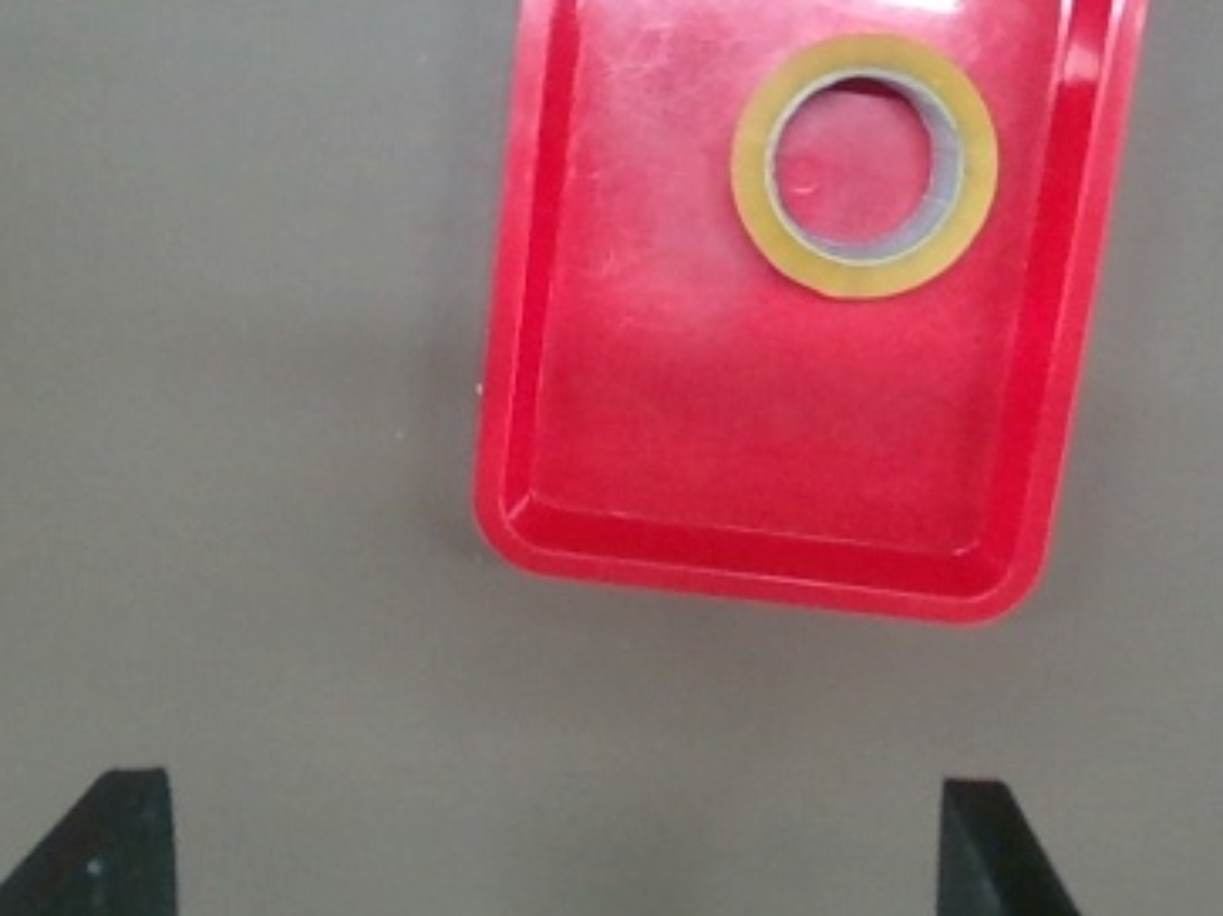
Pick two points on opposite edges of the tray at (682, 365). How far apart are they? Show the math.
True size ~ 26.5 cm
Edges: (503, 191), (1098, 263)
Size in pixels = sqrt((1098 - 503)**2 + (263 - 191)**2) = 599 px
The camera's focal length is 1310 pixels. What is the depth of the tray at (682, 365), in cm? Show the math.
Distance from the camera = focal length * true size / size in pixels = 1310 * 26.5 / 599 = 58.0 cm
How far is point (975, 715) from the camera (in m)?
0.645
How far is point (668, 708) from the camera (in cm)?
64.7
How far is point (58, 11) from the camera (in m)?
0.589
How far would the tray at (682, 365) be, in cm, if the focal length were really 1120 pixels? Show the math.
Distance from the camera = focal length * true size / size in pixels = 1120 * 26.5 / 599 = 49.5 cm
